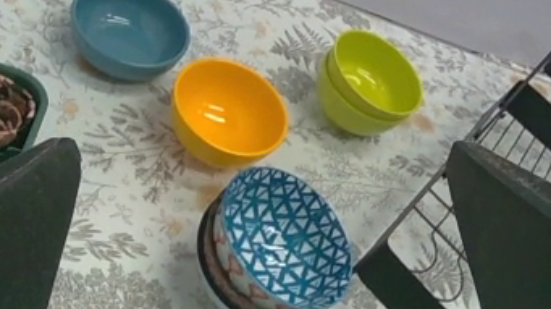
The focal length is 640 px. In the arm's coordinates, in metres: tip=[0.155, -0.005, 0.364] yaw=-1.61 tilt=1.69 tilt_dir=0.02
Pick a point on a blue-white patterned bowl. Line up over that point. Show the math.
Blue-white patterned bowl: pixel (286, 254)
Where the gripper would land: below the image
Gap right in the image ~ 0.162 m
Gap up in the image ~ 0.183 m
Image right, in the arm's axes = (cos(yaw), sin(yaw)) = (cos(-1.61), sin(-1.61)) = (-0.039, -0.999)
Image up, in the arm's axes = (-sin(yaw), cos(yaw)) = (0.999, -0.039)
Move = gap right * image right + gap up * image up = 0.162 * (-0.039, -0.999) + 0.183 * (0.999, -0.039) = (0.176, -0.169) m
New position = tip + move = (0.155, -0.005) + (0.176, -0.169) = (0.331, -0.174) m
Distance to move = sqrt(0.176**2 + (-0.169)**2) = 0.244 m
Lined up already (within 0.02 m)? 0.244 >= 0.02, so no
